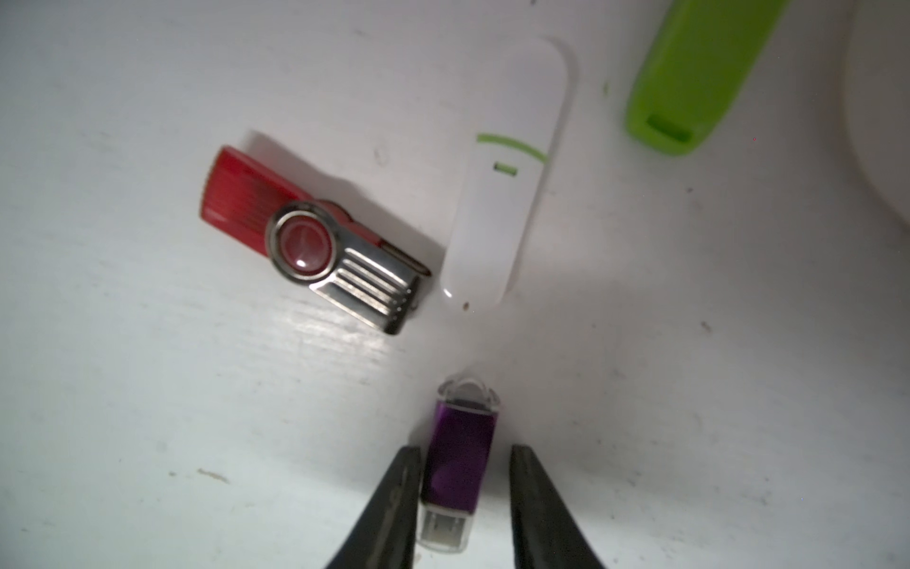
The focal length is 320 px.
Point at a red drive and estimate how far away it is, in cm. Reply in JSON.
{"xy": [304, 236], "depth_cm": 7.0}
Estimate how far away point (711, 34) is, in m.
0.06
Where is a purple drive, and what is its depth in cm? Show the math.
Position in the image: (459, 457)
Edges: (425, 459), (485, 470)
Apparent size = sqrt((485 - 425)^2 + (470 - 459)^2) = 61 px
Physical size: about 1.7 cm
Distance from the camera = focal length * physical size / apparent size = 320 * 1.7 / 61 = 8.9 cm
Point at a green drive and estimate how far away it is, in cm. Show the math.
Position in the image: (690, 73)
Edges: (656, 37), (741, 86)
Apparent size = sqrt((741 - 656)^2 + (86 - 37)^2) = 98 px
Physical size: about 2.0 cm
Distance from the camera = focal length * physical size / apparent size = 320 * 2.0 / 98 = 6.5 cm
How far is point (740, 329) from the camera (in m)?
0.08
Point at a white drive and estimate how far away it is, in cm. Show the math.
Position in the image: (507, 186)
Edges: (469, 166), (539, 185)
Apparent size = sqrt((539 - 469)^2 + (185 - 166)^2) = 73 px
Physical size: about 1.7 cm
Distance from the camera = focal length * physical size / apparent size = 320 * 1.7 / 73 = 7.5 cm
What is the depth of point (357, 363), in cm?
8.7
